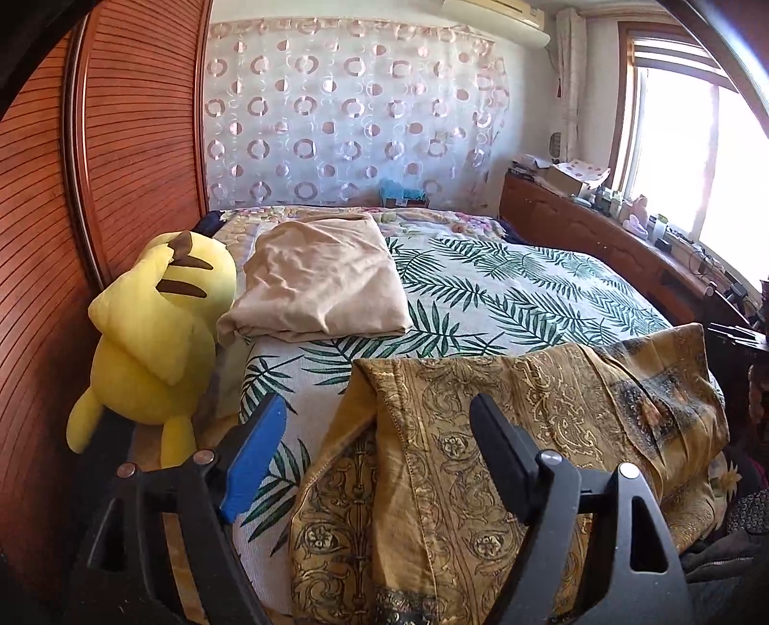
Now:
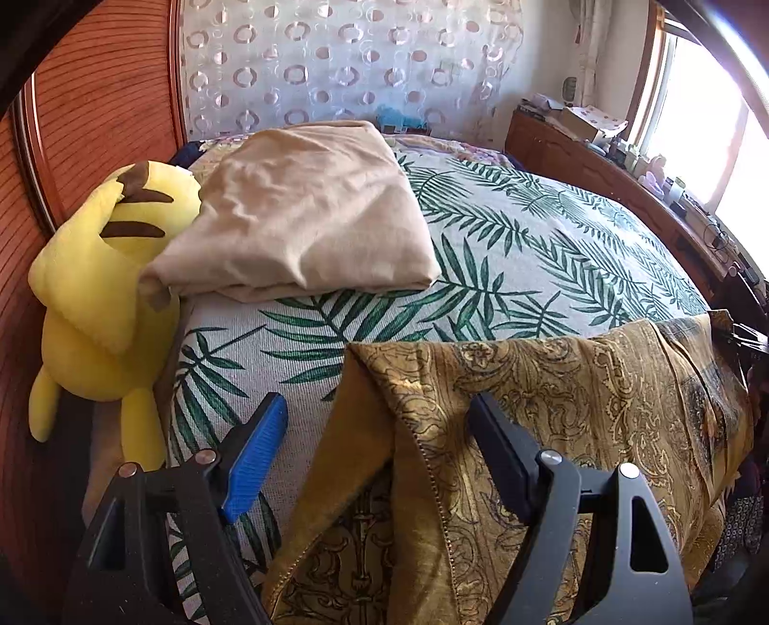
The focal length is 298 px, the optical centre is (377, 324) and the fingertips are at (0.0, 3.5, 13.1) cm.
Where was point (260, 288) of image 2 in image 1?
[300, 333]
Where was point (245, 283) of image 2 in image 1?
[291, 329]
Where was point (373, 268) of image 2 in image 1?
[369, 321]
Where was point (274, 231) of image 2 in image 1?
[309, 298]
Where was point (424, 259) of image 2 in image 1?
[400, 315]
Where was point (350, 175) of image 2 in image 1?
[354, 262]
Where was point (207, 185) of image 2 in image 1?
[251, 262]
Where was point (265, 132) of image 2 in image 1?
[292, 222]
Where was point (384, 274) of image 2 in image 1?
[375, 325]
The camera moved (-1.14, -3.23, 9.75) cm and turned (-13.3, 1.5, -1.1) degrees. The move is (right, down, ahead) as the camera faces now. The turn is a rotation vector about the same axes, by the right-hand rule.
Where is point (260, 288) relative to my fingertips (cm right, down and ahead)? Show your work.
In image 1: (300, 333)
Lens distortion: too large to triangulate
Depth ≈ 14.8 cm
Right of the camera ≈ -6.2 cm
Down from the camera ≈ -1.9 cm
From the fingertips = (right, down, depth) − fingertips = (-6.2, -1.9, 14.8) − (0.0, 3.5, 13.1) = (-6.2, -5.4, 1.7) cm
Would closing now pinch that exact spot? no
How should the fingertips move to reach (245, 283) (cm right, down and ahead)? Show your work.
In image 1: (291, 329)
Lens distortion: too large to triangulate
Depth ≈ 14.1 cm
Right of the camera ≈ -6.8 cm
Down from the camera ≈ -2.1 cm
From the fingertips = (right, down, depth) − fingertips = (-6.8, -2.1, 14.1) − (0.0, 3.5, 13.1) = (-6.8, -5.6, 1.0) cm
Would closing now pinch that exact spot? no
